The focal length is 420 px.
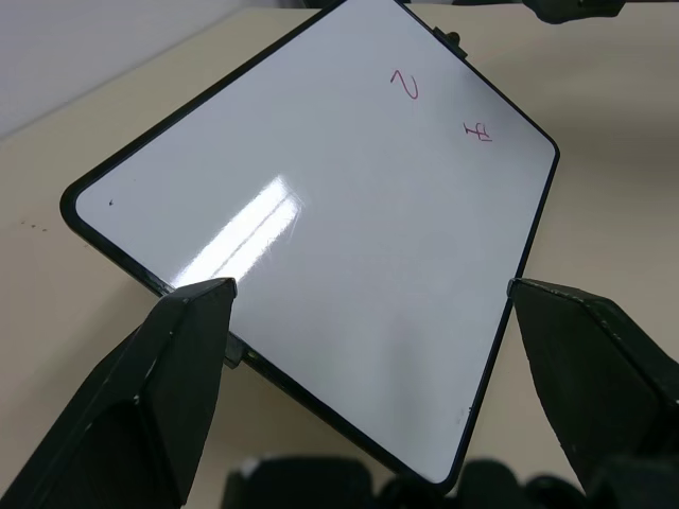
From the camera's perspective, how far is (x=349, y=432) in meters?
0.165

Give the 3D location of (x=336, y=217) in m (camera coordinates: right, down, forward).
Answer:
(-0.001, -0.019, 0.205)

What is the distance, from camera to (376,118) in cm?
24.6

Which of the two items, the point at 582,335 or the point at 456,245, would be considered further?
the point at 456,245

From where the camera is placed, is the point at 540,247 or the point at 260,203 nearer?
the point at 260,203

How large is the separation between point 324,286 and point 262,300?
30 millimetres

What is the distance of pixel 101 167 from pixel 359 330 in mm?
125

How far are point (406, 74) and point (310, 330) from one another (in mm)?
191

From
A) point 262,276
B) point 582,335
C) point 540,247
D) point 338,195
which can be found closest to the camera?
point 582,335

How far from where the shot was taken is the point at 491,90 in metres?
0.315

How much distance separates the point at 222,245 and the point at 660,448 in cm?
15.1

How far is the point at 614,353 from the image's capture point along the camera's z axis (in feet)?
0.221

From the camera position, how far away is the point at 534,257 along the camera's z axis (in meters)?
0.264

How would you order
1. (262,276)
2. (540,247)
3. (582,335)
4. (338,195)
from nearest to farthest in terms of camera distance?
(582,335) < (262,276) < (338,195) < (540,247)

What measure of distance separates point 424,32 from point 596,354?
0.298 m

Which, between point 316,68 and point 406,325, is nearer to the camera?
point 406,325

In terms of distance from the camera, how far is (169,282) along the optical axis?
0.513 ft

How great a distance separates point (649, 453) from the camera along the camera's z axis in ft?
0.201

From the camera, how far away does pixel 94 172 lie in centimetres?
15.9

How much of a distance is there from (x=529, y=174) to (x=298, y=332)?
211 mm

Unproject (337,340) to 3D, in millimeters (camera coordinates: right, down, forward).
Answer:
(-1, 36, 180)

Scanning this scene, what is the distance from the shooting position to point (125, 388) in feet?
0.196

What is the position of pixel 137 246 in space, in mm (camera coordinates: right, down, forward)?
(-76, -4, 156)
